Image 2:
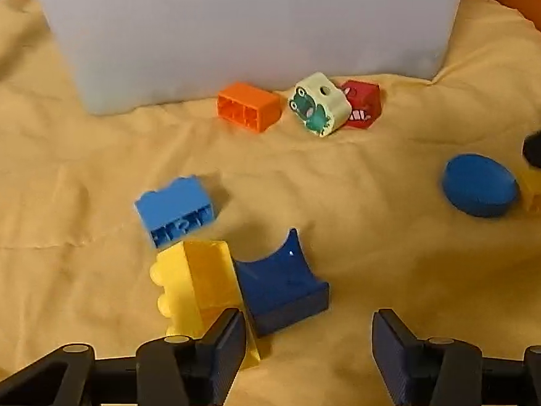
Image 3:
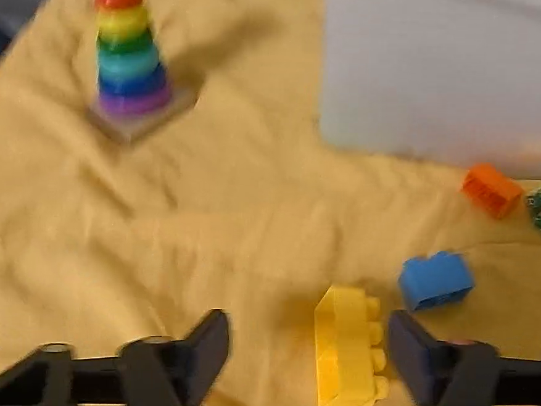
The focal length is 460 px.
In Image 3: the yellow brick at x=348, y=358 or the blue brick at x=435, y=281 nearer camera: The yellow brick.
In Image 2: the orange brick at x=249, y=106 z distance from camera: 23 cm.
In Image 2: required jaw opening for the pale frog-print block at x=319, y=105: 3 cm.
